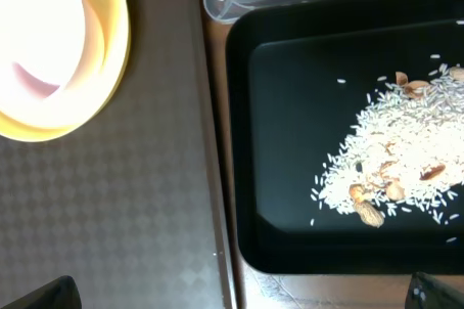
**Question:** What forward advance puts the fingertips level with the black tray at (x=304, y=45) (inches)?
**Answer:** about 8.3 in

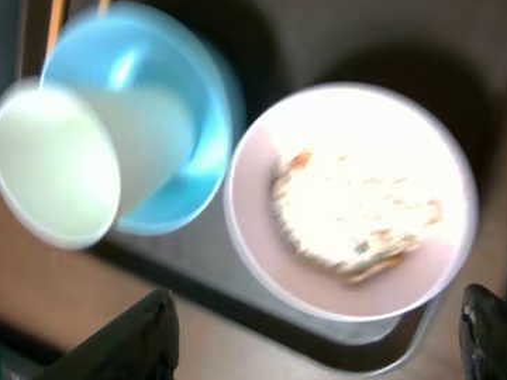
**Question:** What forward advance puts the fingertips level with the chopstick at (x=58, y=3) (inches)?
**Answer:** about 8.9 in

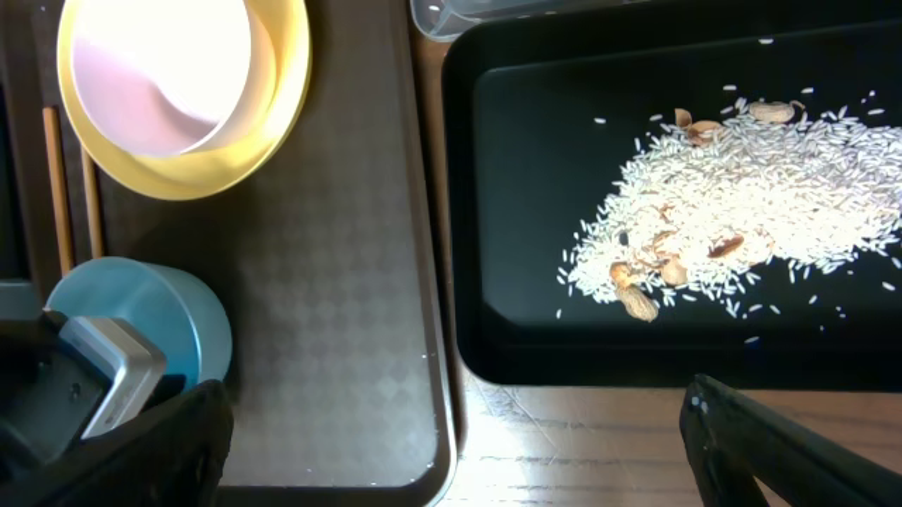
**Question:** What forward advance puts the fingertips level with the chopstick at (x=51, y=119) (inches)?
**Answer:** about 10.5 in

